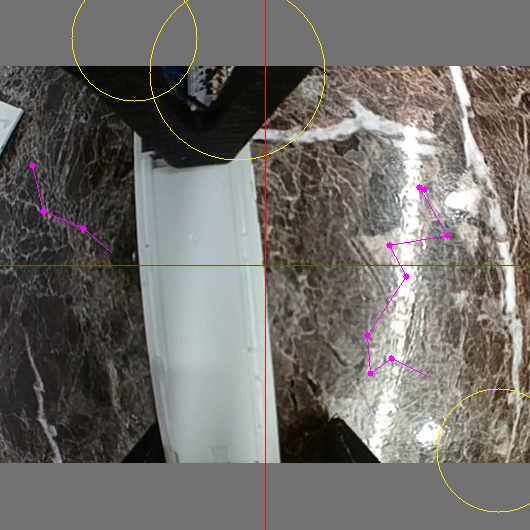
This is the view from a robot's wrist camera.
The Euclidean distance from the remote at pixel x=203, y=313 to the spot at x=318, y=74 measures 84 mm.
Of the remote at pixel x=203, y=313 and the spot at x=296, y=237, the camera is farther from the spot at x=296, y=237.
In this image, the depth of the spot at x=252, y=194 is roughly 79 mm.
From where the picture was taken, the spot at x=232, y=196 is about 77 mm away.
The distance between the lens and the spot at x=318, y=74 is 101 mm.
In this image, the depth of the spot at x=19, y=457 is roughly 99 mm.
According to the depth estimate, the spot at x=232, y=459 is 75 mm from the camera.
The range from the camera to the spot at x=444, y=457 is 97 mm.
